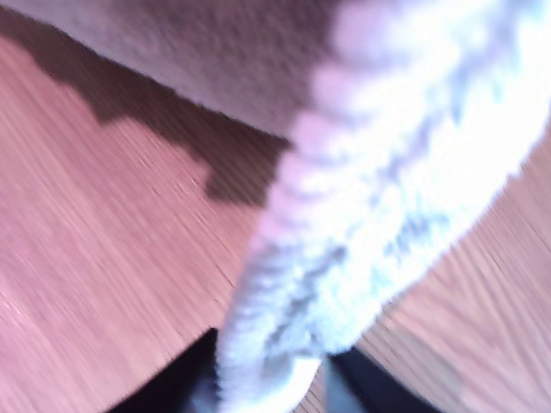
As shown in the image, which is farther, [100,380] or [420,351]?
[420,351]

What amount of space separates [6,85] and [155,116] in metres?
0.059

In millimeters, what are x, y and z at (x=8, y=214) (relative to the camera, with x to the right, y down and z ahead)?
(-101, 3, 196)

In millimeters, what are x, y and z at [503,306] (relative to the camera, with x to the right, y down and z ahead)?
(102, 45, 235)

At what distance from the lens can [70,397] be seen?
0.608 feet

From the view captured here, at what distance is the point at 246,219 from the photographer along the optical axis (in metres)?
0.218

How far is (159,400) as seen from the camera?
0.296ft

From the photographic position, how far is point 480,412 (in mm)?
220

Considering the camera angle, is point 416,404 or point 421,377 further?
point 421,377

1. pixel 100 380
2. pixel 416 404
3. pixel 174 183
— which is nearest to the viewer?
pixel 416 404

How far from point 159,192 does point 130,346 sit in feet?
0.203

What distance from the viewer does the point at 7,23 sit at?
0.714 feet

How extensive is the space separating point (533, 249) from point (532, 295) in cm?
2.2

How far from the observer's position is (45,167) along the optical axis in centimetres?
20.3

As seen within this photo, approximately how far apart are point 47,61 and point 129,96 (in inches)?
1.39

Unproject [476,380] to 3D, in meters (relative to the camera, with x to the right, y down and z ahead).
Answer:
(0.087, 0.075, 0.224)

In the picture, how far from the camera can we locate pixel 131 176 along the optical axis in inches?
8.28

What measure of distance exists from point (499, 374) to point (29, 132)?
0.221 m

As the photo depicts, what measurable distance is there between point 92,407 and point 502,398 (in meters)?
0.169

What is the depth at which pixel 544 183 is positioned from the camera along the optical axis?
0.845 ft

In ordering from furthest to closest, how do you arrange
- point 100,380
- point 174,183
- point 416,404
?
point 174,183, point 100,380, point 416,404

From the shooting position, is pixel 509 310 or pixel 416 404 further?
pixel 509 310

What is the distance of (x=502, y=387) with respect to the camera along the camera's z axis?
22.5cm
